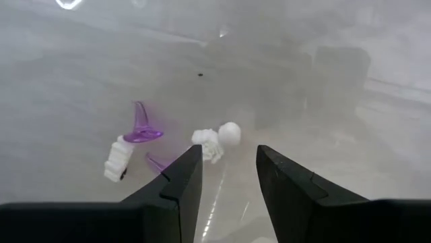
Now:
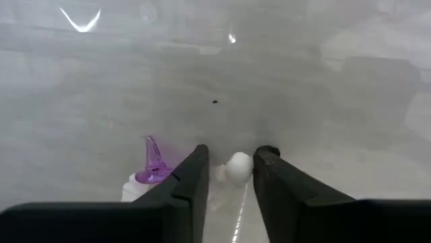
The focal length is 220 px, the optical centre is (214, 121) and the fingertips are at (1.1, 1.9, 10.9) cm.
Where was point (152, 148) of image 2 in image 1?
[141, 112]
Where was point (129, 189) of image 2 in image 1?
[118, 147]
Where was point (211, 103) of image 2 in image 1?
[197, 76]
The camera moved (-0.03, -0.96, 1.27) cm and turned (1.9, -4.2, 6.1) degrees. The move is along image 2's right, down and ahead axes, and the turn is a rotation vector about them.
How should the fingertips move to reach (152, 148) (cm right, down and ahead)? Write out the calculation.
In image 1: (141, 112)
Lens distortion: small
Corrected for the turn = (141, 112) rotated by (-1.9, 4.2, -6.1) degrees = (158, 126)
Disparity in y = 126 - 148 = -22 px
Pixels from centre = 126 - 121 = 5 px
Depth = (focal length * move down - pixels from centre * move ahead) / disparity = (220 * (-0.96) - 5 * 1.27) / (-22) = (-211.2 - 6.35) / (-22) = -217.55 / (-22) = 9.9 cm
Right of the camera = (x - centre x) * depth / focal length = (152 - 214) * 9.9 / 220 = -2.8 cm
Down from the camera = (y - centre y) * depth / focal length = (148 - 121) * 9.9 / 220 = 1.2 cm
From the fingertips = (right, down, depth) - fingertips = (-2.8, 1.2, 9.9) - (1.1, 1.9, 10.9) = (-3.9, -0.7, -1.0) cm
Between the fingers? maybe
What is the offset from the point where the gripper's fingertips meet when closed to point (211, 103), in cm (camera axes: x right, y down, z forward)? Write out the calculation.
In image 1: (197, 76)
Lens distortion: small
Corrected for the turn = (197, 76) rotated by (-1.9, 4.2, -6.1) degrees = (209, 85)
Disparity in y = 85 - 103 = -18 px
Pixels from centre = 85 - 121 = -36 px
Depth = (focal length * move down - pixels from centre * move ahead) / disparity = (220 * (-0.96) - (-36) * 1.27) / (-18) = (-211.2 - (-45.72)) / (-18) = -165.48 / (-18) = 9.2 cm
Right of the camera = (x - centre x) * depth / focal length = (211 - 214) * 9.2 / 220 = -0.1 cm
Down from the camera = (y - centre y) * depth / focal length = (103 - 121) * 9.2 / 220 = -0.8 cm
From the fingertips = (right, down, depth) - fingertips = (-0.1, -0.8, 9.2) - (1.1, 1.9, 10.9) = (-1.2, -2.7, -1.7) cm
Between the fingers? no
